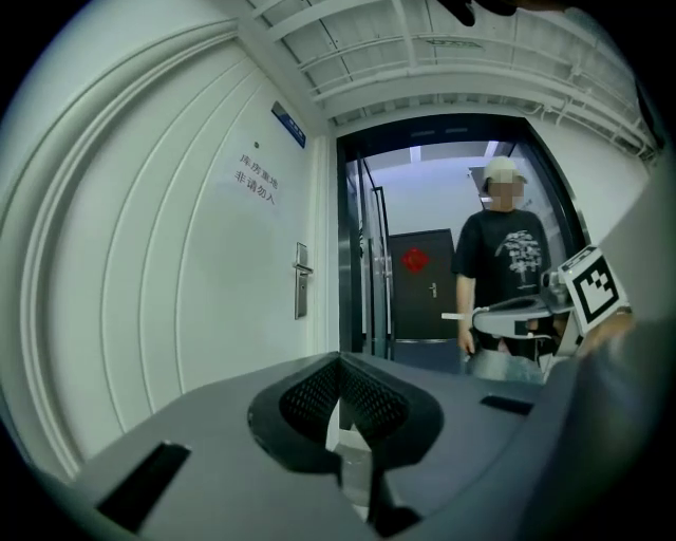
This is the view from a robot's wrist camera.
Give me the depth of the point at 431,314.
approximately 2940 mm

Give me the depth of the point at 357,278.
approximately 1038 mm

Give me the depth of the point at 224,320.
approximately 371 mm

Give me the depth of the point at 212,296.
approximately 350 mm

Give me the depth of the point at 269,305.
approximately 530 mm

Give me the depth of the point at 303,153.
approximately 808 mm

